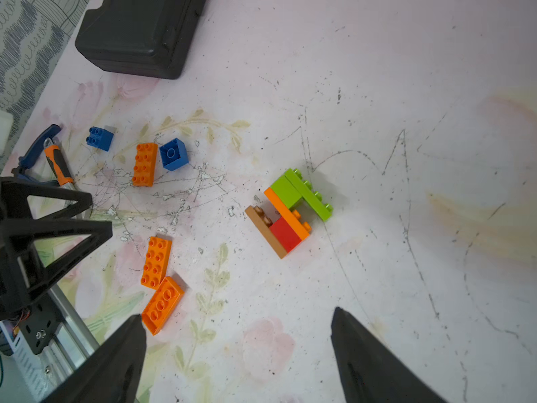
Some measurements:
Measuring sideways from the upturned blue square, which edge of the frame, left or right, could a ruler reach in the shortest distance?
left
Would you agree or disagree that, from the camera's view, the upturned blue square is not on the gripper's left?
disagree
